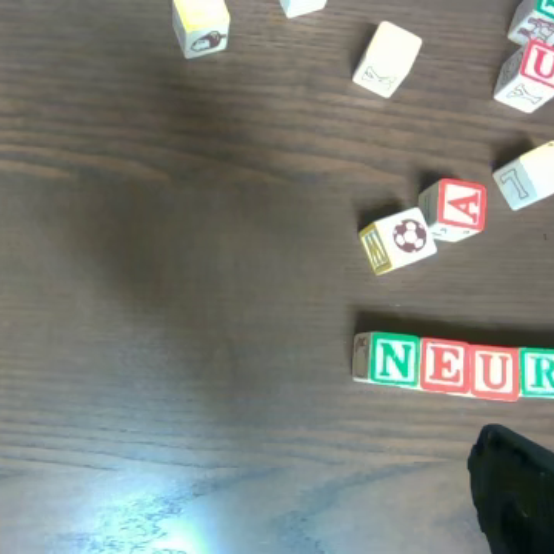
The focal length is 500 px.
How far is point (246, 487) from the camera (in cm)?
29.8
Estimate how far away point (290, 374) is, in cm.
31.1
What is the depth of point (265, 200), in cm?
32.9
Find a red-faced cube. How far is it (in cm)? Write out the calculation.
Location: (454, 199)
Opposite edges: (422, 210), (485, 210)
Apparent size = 485 − 422 = 63 px
Actual size ≈ 3.7 cm
Distance from the camera = focal length × actual size / apparent size = 500 × 3.7 / 63 = 29.4 cm
